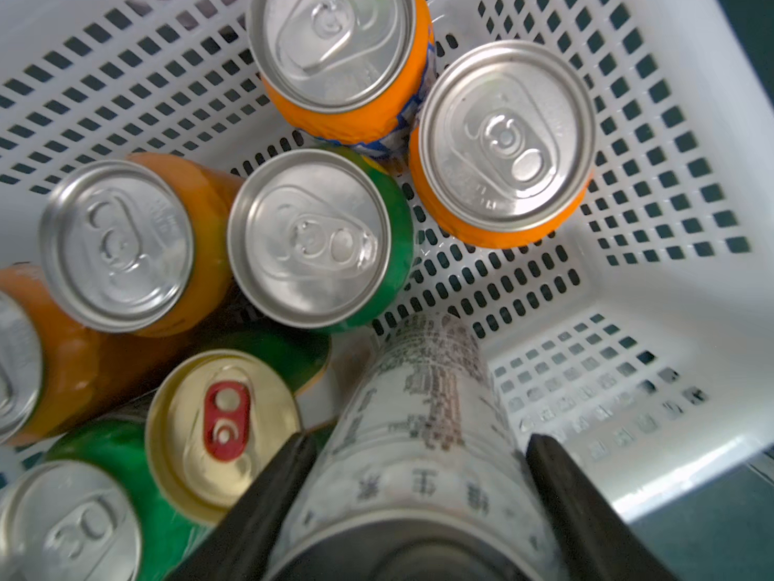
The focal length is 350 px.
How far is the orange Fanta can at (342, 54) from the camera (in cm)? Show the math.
Actual span ≈ 5.9 cm
Edges: (253, 54), (435, 54)
Span in the image = 435 − 253 = 182 px
Distance from the camera = focal length × actual span ÷ span in the image = 350 × 5.9 ÷ 182 = 11.3 cm
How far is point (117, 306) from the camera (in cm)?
12.1
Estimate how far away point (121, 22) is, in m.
0.15
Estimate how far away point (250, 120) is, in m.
0.22
